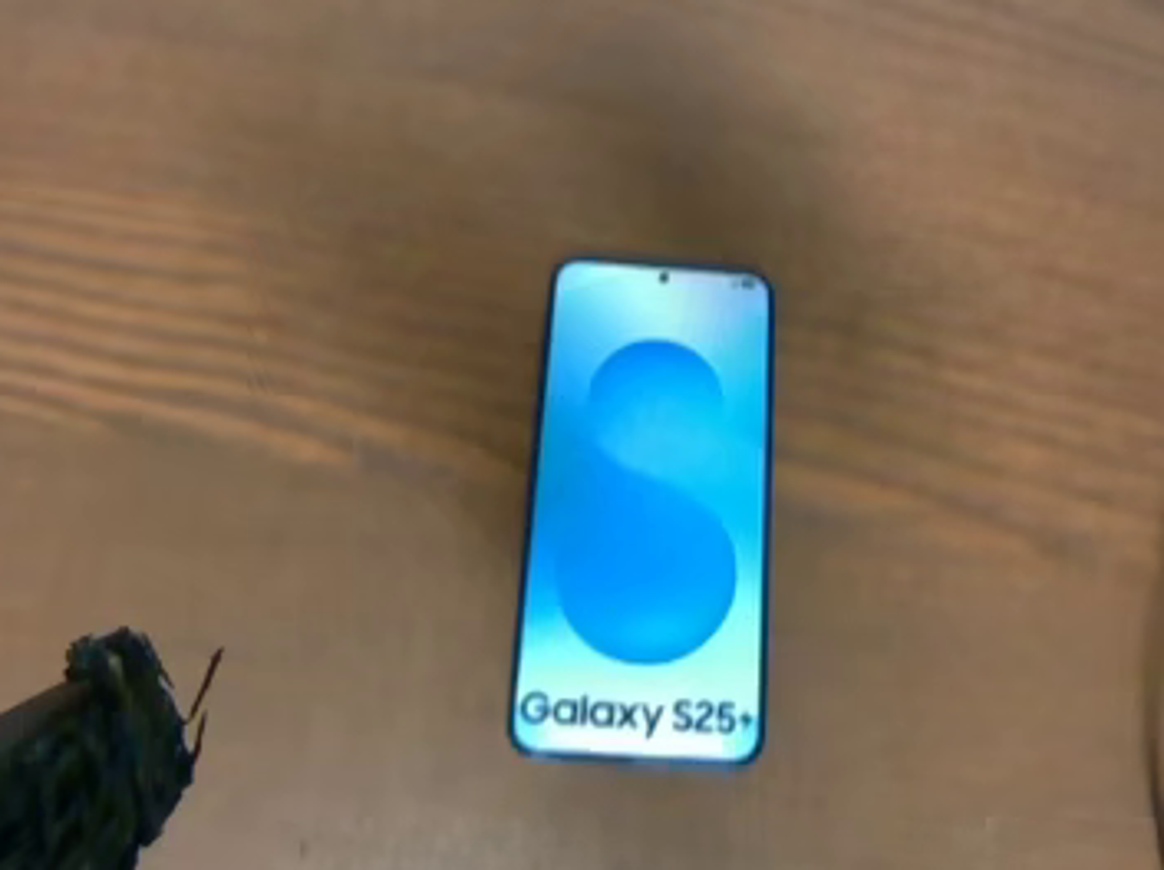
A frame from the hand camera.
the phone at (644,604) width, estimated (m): 0.072
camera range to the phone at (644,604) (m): 0.321
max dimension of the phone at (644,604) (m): 0.154
